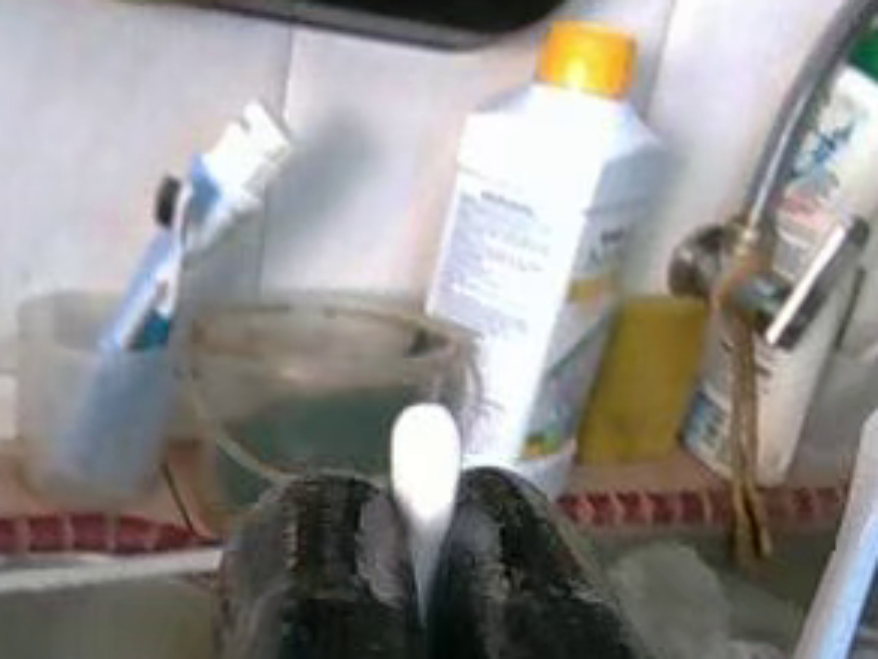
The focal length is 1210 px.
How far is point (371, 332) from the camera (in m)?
0.551
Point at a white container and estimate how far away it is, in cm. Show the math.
Position in the image: (563, 170)
Endpoints: (448, 218), (617, 272)
Size in the image = sqrt((617 - 448)^2 + (272 - 218)^2) = 177 px
True size ≈ 8.0 cm
Distance from the camera = focal length * true size / size in the image = 1210 * 8.0 / 177 = 54.7 cm
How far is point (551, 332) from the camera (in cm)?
53.3
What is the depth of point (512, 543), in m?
0.086
